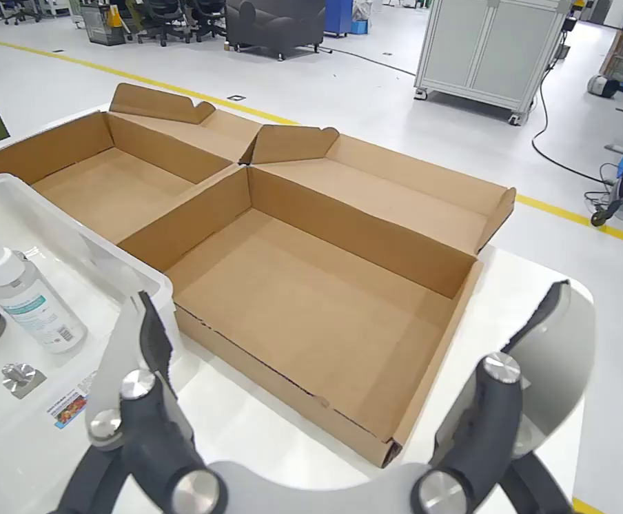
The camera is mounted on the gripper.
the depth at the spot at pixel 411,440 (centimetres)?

27.0 cm

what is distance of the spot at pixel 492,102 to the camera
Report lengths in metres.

2.311 m

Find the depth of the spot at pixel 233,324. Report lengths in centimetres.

35.0 cm

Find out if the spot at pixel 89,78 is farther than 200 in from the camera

no

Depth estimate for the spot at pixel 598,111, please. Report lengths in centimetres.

271.4 cm

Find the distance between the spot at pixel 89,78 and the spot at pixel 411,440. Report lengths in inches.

137.4 in

